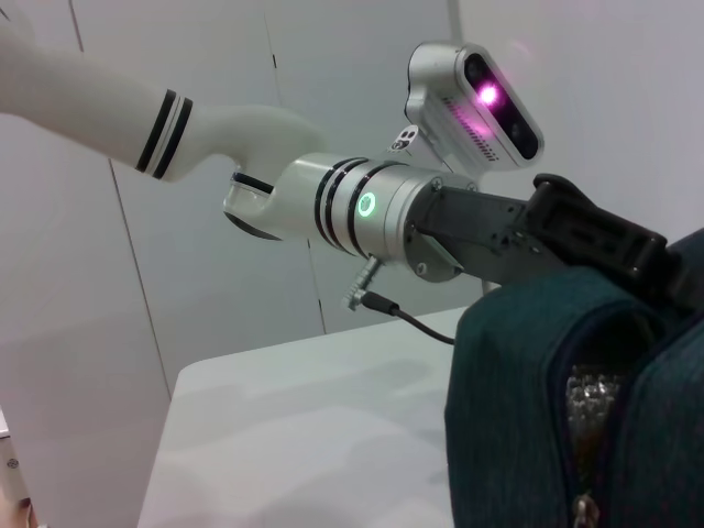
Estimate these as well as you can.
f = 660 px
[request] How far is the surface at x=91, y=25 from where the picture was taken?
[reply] 1.38 metres
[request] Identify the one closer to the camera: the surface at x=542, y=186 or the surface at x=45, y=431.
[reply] the surface at x=542, y=186
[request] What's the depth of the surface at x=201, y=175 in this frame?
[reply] 1.46 metres
